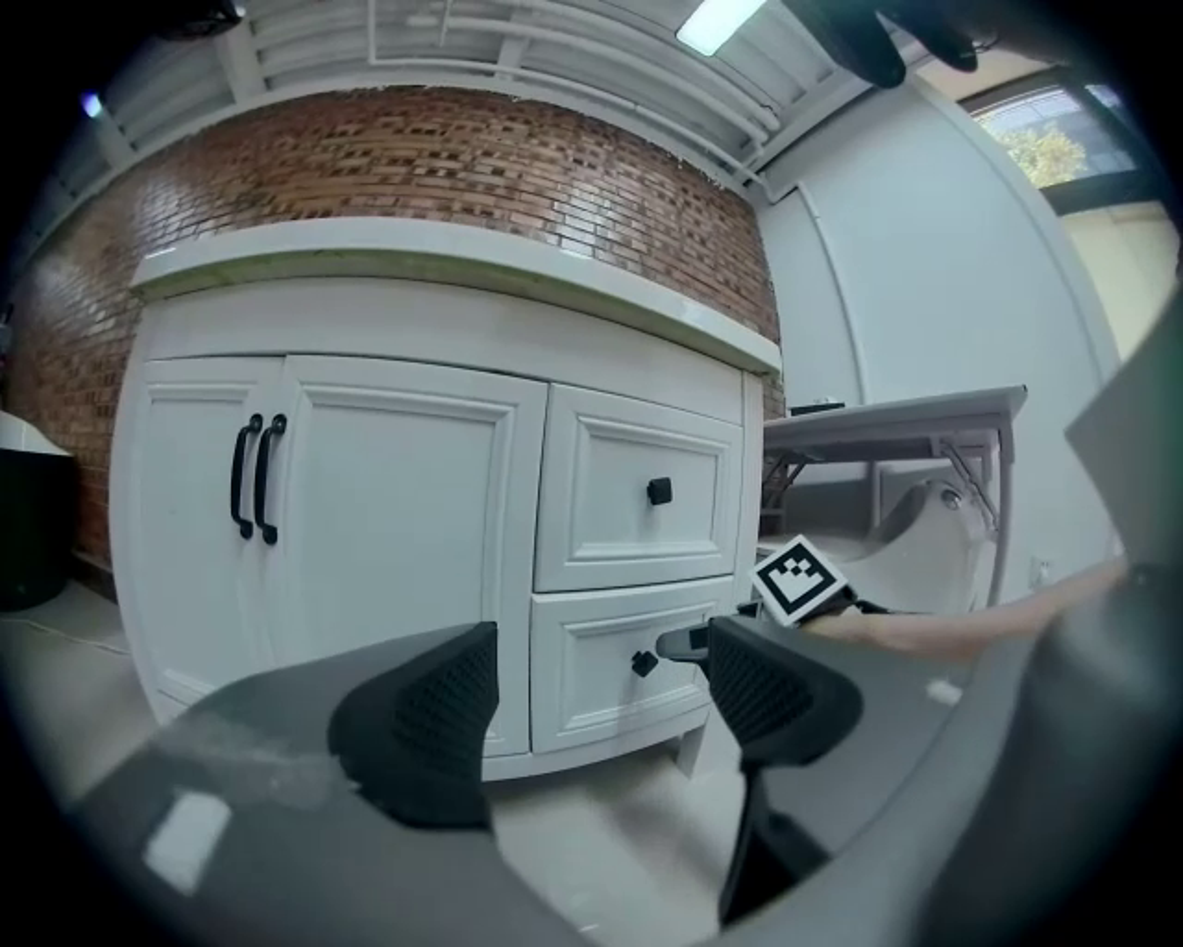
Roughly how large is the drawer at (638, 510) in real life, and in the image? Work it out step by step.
Real span: about 21.5 cm
Endpoints: (632, 585), (647, 404)
Span in the image = sqrt((647 - 632)^2 + (585 - 404)^2) = 182 px
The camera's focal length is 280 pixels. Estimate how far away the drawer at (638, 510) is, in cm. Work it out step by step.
Depth = focal length * real span / span in the image = 280 * 21.5 / 182 = 33.1 cm
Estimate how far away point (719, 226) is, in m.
1.076
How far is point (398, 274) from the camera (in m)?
0.221
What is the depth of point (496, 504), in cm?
26.5
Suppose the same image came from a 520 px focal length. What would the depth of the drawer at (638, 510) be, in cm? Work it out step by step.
Depth = focal length * real span / span in the image = 520 * 21.5 / 182 = 61.4 cm
